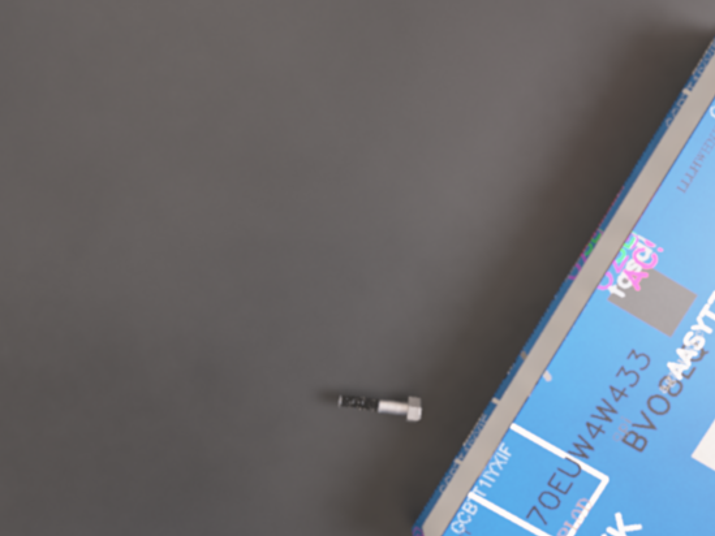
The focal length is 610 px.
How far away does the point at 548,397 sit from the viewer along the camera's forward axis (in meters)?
0.153

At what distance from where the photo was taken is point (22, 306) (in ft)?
0.565

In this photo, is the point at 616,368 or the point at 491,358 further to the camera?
the point at 491,358

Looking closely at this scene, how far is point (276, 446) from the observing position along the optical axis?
0.177m

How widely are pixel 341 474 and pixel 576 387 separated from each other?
0.071 meters

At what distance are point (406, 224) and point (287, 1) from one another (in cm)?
6.8

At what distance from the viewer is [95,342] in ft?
0.569

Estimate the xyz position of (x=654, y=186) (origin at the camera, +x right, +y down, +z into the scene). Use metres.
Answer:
(0.076, -0.021, 0.156)

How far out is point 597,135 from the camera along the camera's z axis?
16.8cm

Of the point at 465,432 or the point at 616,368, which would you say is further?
the point at 465,432

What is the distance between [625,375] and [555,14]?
0.097m

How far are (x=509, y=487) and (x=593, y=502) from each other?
0.072ft

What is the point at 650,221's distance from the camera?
14.9cm

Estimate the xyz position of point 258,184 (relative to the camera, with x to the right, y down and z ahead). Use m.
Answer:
(-0.027, -0.023, 0.169)

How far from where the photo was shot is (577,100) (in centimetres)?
16.7

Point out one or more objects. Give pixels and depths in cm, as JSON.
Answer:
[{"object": "bolt", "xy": [386, 406], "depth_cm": 17.1}]

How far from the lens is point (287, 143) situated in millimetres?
168
